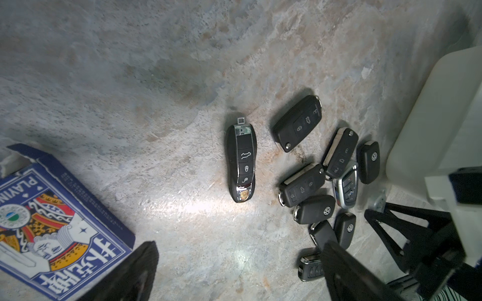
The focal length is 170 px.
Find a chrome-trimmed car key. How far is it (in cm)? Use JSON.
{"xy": [241, 145], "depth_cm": 15.6}
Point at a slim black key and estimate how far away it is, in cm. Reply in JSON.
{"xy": [302, 118], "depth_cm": 17.7}
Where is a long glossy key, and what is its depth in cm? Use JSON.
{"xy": [345, 140], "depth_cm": 21.6}
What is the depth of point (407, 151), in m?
0.268
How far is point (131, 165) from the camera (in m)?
0.140
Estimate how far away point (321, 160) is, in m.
0.229
